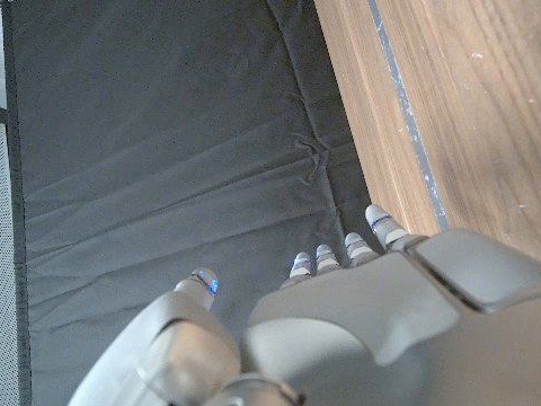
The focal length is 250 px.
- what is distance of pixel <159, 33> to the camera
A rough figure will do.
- 27 in
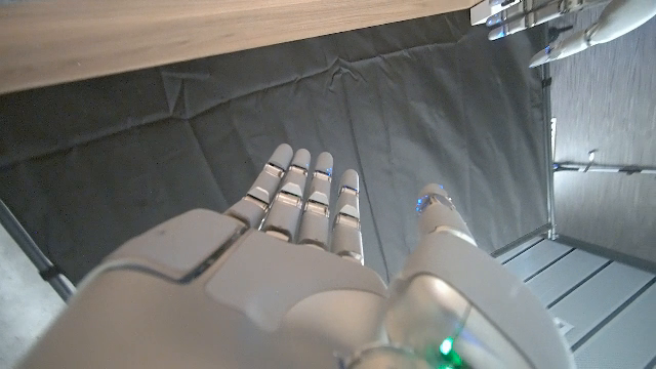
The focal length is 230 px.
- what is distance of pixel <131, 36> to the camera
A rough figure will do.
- 14 in
